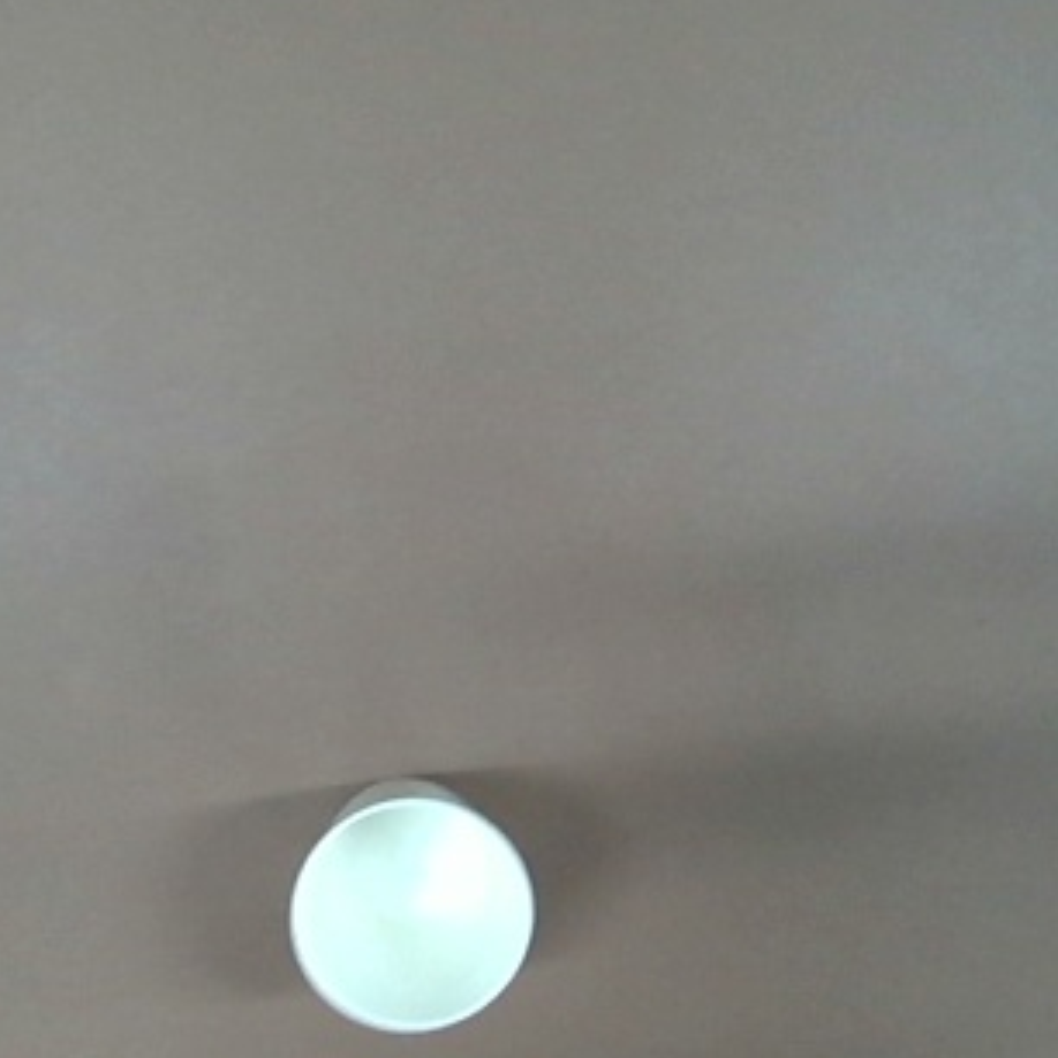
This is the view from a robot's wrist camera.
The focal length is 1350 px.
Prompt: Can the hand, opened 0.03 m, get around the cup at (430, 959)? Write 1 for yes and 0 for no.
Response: 0

